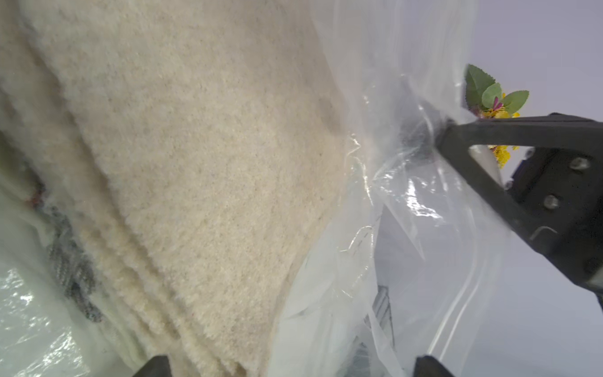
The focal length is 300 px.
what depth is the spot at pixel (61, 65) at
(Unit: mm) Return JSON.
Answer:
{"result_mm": 113}
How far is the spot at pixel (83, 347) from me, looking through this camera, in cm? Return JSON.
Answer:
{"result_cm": 16.0}
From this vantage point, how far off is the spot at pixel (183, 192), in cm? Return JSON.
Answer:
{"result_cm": 15.6}
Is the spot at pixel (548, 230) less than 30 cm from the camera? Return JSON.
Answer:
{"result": true}
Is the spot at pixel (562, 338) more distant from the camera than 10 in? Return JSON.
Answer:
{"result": true}
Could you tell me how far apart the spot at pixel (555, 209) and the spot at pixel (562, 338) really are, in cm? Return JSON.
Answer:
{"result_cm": 68.8}
